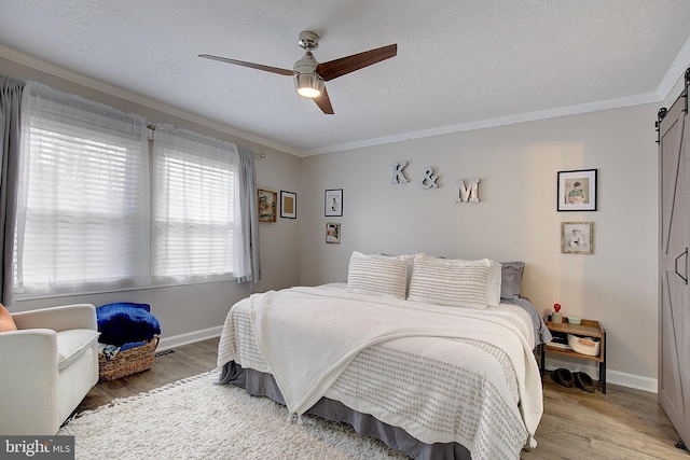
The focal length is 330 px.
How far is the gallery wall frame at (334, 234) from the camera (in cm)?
452.3
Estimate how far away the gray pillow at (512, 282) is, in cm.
295.9
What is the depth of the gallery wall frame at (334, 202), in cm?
452.7
